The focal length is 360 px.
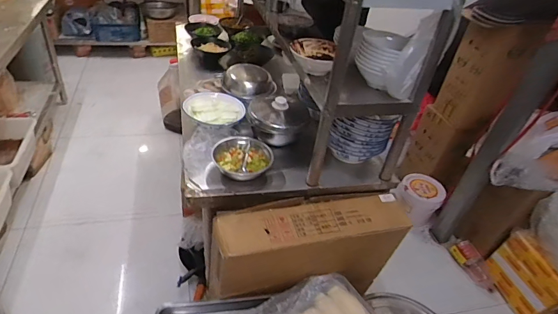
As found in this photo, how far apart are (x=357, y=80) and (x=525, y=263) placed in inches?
48.61

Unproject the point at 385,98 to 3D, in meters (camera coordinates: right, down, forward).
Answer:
(0.309, -0.169, 1.065)

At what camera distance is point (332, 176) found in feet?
3.690

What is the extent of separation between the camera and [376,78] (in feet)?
3.353

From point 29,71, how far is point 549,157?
312.8cm

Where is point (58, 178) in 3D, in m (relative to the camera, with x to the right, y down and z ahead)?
(-1.325, 0.127, 2.118)

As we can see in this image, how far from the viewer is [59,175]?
7.014 ft

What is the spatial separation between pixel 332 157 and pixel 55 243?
145.1 cm

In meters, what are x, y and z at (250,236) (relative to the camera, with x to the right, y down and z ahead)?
(-0.080, 0.227, 1.018)

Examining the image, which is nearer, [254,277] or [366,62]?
[366,62]

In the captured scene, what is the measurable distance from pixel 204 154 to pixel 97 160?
58.92 inches

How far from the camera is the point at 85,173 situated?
218.2 cm

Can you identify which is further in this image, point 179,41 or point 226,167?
point 179,41

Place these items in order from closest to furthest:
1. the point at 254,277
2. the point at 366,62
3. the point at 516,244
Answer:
1. the point at 366,62
2. the point at 254,277
3. the point at 516,244

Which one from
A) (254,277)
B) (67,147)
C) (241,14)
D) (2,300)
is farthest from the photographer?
(67,147)

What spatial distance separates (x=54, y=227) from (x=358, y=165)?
1556mm

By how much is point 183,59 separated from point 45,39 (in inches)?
45.95

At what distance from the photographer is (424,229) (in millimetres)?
2094

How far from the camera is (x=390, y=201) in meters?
1.171

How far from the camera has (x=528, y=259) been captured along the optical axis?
1.601 metres

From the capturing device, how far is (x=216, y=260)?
1.136 meters

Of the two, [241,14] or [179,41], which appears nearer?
[179,41]

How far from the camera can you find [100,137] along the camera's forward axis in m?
2.586
